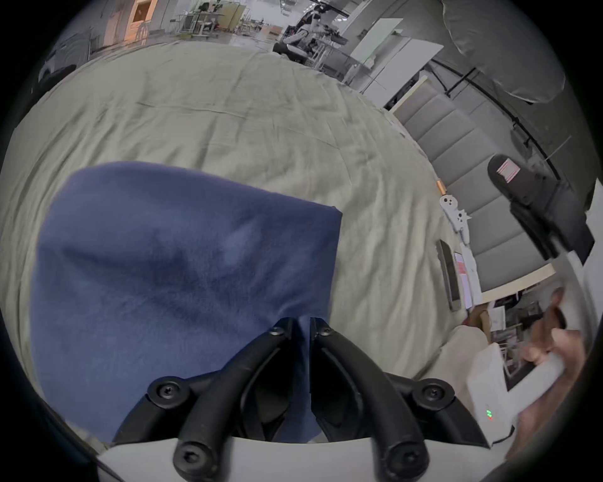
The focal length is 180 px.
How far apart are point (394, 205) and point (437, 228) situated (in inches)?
9.38

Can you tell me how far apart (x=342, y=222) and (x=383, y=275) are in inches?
3.75

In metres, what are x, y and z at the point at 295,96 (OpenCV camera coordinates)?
(-0.016, -0.372, 0.359)

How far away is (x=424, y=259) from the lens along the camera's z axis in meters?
0.316

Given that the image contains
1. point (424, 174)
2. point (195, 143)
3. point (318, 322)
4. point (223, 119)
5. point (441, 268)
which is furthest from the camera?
point (424, 174)

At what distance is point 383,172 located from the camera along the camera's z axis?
15.12 inches

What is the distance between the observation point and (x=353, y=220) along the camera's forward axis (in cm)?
24.6

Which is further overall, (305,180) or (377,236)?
(377,236)

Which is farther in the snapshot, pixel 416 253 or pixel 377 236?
pixel 416 253

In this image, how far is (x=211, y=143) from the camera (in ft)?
0.590

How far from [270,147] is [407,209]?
0.321 metres

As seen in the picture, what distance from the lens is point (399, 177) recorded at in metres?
0.429

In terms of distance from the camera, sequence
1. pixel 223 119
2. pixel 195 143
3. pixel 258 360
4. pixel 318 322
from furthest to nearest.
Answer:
pixel 223 119 > pixel 195 143 > pixel 318 322 > pixel 258 360

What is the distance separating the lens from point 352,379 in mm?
53

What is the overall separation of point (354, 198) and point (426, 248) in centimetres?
22.6

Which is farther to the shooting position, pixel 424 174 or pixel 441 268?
pixel 424 174

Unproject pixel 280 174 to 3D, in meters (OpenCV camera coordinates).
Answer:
(-0.026, -0.084, 0.212)

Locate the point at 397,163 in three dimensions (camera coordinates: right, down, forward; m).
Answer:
(0.301, -0.248, 0.478)

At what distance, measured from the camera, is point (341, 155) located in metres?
0.312

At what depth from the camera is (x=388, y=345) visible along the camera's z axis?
0.192 metres

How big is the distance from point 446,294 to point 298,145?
0.441 meters

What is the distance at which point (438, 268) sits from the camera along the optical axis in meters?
0.341

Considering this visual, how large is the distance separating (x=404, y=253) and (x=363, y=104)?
853 mm
